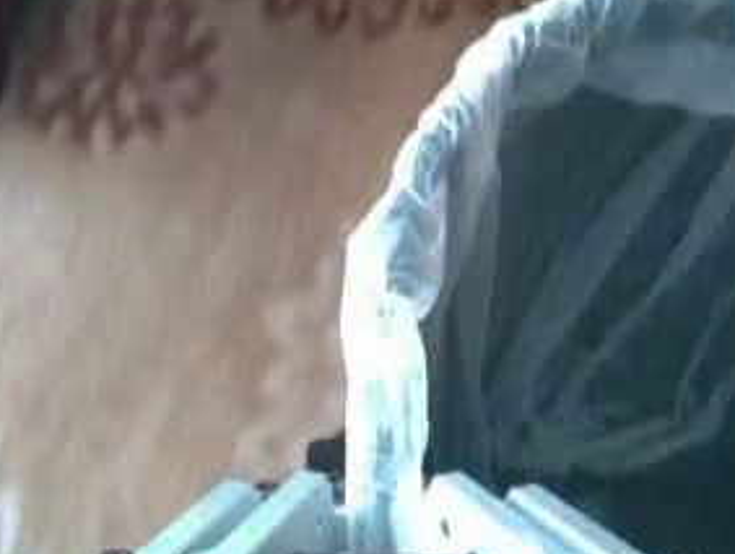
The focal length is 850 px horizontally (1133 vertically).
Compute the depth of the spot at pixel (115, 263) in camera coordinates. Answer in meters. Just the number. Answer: 0.684
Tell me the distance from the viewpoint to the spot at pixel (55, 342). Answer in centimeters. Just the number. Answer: 63.4
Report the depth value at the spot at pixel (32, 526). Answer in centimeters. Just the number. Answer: 55.1
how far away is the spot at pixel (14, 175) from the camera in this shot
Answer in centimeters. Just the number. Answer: 72.7
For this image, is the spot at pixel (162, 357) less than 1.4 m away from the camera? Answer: Yes
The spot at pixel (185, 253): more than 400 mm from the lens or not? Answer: Yes
